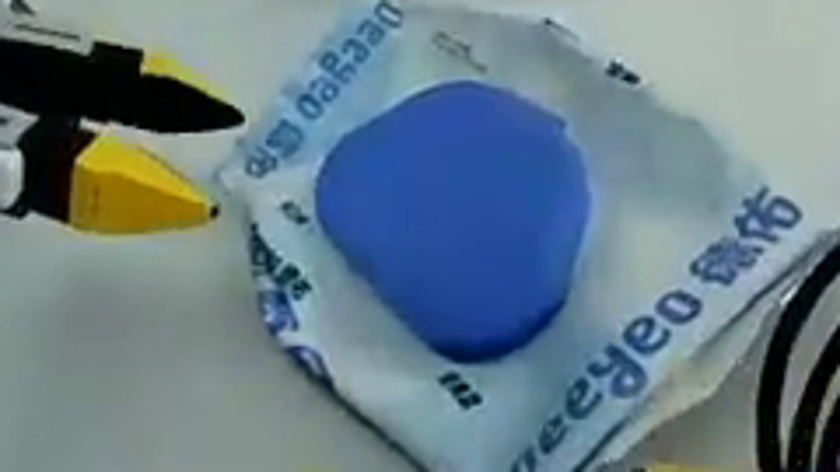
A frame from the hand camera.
Suppose a robot must pull the package, not push it, so it lines up with the image centre. Which side of the package should the gripper hold, right or left? left
Sorting detections by x ascending, would the package come before or after an object sitting exactly at the image centre? after
